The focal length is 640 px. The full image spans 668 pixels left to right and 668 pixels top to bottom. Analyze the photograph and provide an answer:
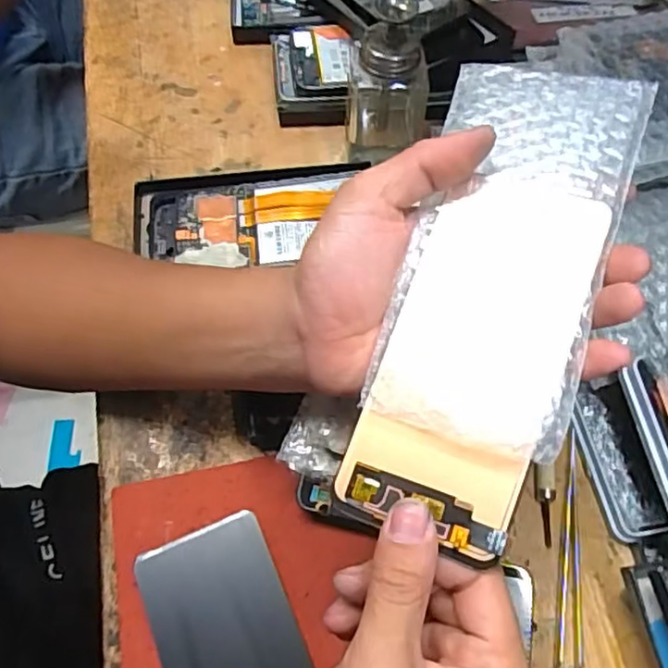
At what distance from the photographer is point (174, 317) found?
32.3 cm

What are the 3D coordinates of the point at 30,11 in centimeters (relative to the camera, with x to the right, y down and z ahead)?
(-35.9, -38.1, 75.4)

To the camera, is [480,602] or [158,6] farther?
[158,6]

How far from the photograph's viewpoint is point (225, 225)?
1.406 ft

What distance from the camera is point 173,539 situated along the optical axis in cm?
35.1

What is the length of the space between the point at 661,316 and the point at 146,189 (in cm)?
34.3

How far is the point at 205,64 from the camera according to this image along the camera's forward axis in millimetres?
530

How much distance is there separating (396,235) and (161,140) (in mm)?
286

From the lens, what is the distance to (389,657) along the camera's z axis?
22.5cm

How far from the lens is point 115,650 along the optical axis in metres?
0.331

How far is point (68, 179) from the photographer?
2.372 feet

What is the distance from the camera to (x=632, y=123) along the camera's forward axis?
281mm

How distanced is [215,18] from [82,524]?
432 millimetres

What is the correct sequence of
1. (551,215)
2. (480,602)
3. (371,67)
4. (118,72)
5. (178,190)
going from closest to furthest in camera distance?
(480,602), (551,215), (371,67), (178,190), (118,72)

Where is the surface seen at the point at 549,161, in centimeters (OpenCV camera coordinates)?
(9.4, -7.5, 27.9)

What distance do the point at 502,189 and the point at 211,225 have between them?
0.215m

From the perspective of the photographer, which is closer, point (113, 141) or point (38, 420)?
point (113, 141)

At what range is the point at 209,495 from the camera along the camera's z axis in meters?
0.364

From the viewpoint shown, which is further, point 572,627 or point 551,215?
point 572,627

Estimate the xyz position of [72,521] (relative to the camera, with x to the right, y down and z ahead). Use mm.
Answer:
(-197, 141, 481)

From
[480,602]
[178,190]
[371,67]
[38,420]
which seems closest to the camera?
[480,602]

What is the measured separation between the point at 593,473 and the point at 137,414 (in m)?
0.273

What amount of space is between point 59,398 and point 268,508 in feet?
2.882
